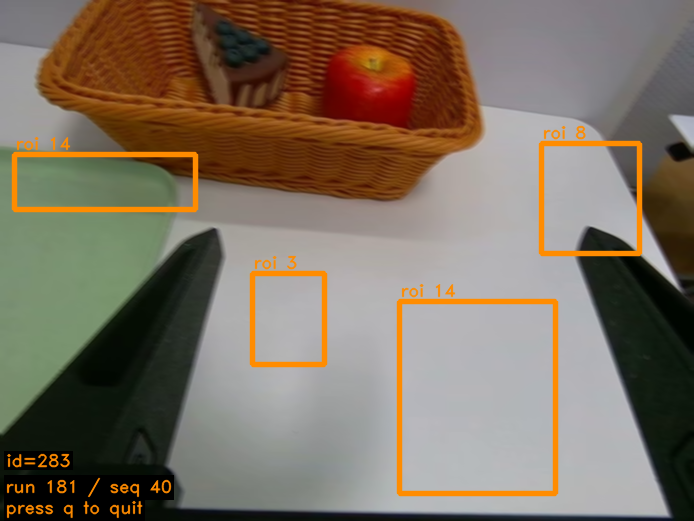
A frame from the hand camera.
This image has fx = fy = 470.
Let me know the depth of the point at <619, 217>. ~16.8 inches.
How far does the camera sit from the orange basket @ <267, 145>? ~12.9 inches.
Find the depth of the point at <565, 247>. ~15.4 inches.
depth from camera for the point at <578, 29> ~17.8 inches.
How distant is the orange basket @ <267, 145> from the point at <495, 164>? ~9.2 inches.
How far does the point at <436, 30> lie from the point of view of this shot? ~16.7 inches.
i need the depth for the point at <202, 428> ~10.1 inches.
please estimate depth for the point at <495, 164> ~17.8 inches.
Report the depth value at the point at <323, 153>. ~13.1 inches.
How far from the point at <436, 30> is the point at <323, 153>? ~7.4 inches.
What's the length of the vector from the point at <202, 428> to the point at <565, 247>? ~12.3 inches.
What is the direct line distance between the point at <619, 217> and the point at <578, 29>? ~7.4 inches.
